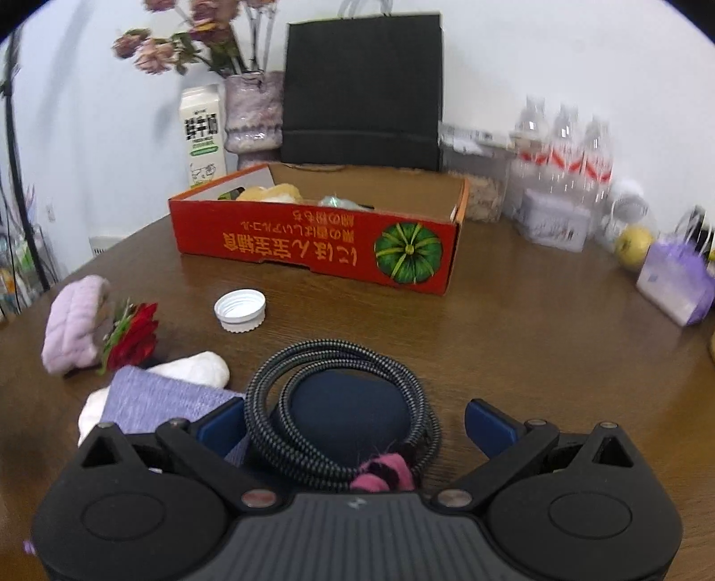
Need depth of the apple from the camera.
13.5 inches
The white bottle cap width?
1.6 inches
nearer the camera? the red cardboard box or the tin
the red cardboard box
